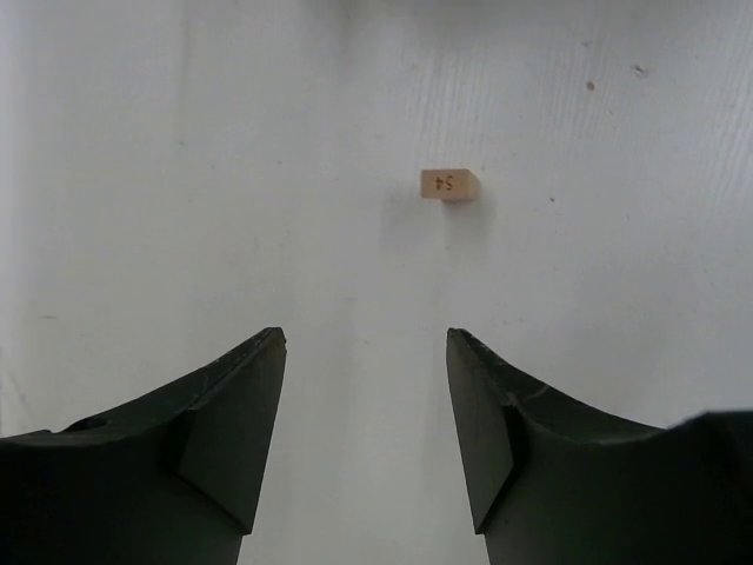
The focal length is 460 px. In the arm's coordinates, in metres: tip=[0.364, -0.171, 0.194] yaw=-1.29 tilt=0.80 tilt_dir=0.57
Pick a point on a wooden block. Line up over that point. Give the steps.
Wooden block: at (440, 183)
Where the gripper would land: (446, 278)
Error right in the picture: about 0.008 m
Error up in the picture: about 0.059 m
Picture right, in the arm's axes = (cos(yaw), sin(yaw)) = (cos(-1.29), sin(-1.29)) = (0.277, -0.961)
Picture up, in the arm's axes = (-sin(yaw), cos(yaw)) = (0.961, 0.277)
Move = error right * picture right + error up * picture up = 0.008 * (0.277, -0.961) + 0.059 * (0.961, 0.277) = (0.059, 0.009) m
Target = tip + move = (0.364, -0.171) + (0.059, 0.009) = (0.423, -0.162) m
Length of the move = sqrt(0.059^2 + 0.009^2) = 0.060 m
Lined up before the move (within 0.02 m)? 0.060 >= 0.02, so no
